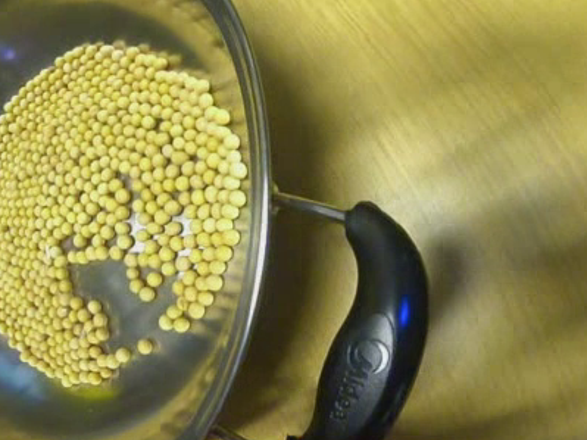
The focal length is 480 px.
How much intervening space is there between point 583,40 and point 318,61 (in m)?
0.117

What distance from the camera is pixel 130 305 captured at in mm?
188

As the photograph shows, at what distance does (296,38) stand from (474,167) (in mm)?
99

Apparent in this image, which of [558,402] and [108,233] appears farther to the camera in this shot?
[108,233]

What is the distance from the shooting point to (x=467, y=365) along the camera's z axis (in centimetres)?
15.7

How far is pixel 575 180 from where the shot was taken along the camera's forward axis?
0.505 ft

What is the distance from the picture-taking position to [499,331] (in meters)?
0.156

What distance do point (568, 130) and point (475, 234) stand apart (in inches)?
2.38

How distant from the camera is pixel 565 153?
15.6cm

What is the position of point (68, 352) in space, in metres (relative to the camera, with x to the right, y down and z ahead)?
(-0.103, 0.069, 0.192)

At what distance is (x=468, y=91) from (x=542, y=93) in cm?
3.0

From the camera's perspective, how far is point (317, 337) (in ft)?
0.574

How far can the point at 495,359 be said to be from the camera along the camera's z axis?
0.155m

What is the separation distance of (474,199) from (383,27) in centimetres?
9.2

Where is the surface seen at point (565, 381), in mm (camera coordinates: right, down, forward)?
(103, 66, 145)

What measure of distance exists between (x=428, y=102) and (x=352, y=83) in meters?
0.032

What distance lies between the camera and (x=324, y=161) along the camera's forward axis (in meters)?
0.183

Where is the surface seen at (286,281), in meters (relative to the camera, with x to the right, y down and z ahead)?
(-0.003, 0.027, 0.182)

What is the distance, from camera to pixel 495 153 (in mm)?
165

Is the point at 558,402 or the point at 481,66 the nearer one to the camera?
the point at 558,402

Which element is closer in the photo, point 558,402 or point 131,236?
point 558,402
